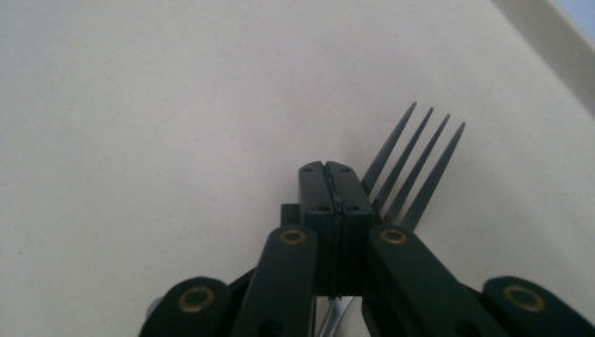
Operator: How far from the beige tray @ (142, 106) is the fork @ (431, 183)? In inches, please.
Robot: 4.8 in
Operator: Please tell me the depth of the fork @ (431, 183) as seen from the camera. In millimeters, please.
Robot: 116 mm
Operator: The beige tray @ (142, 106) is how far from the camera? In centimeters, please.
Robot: 13.0 cm
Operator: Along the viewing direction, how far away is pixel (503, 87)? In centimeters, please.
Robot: 12.5 cm
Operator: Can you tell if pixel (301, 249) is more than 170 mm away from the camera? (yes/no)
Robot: No
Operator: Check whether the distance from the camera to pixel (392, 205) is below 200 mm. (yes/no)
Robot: Yes
